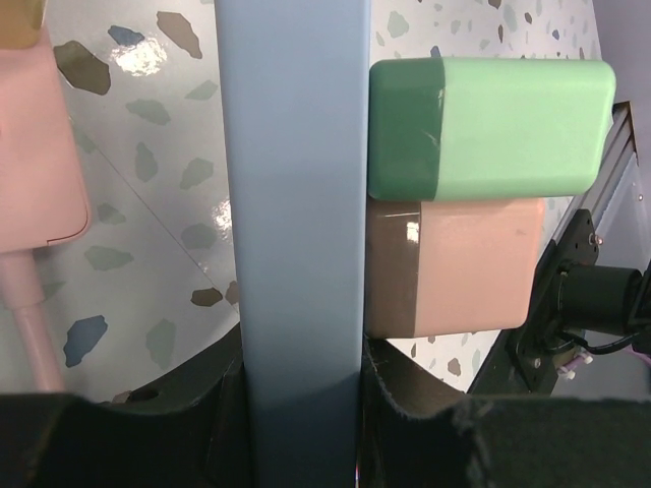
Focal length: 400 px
**Question:** Give me the direct distance from the spot at (413, 290) to the light blue socket strip at (295, 203). Reply in plain English.
**Answer:** It's about 4.0 centimetres.

**Question:** Give me the direct distance from the green plug at (488, 127) to the pink plug at (31, 153). Reply in plain English.
**Answer:** It's about 11.9 centimetres.

**Question:** Give me the direct distance from the peach plug at (458, 264) to the spot at (139, 303). Reply in plain English.
**Answer:** It's about 12.3 centimetres.

**Question:** Give me the direct distance from the spot at (478, 164) to the spot at (383, 398). Reply in plain English.
**Answer:** It's about 4.8 centimetres.

**Question:** Give me the direct distance from the spot at (41, 355) to the spot at (321, 34). Reply in plain English.
**Answer:** It's about 12.5 centimetres.

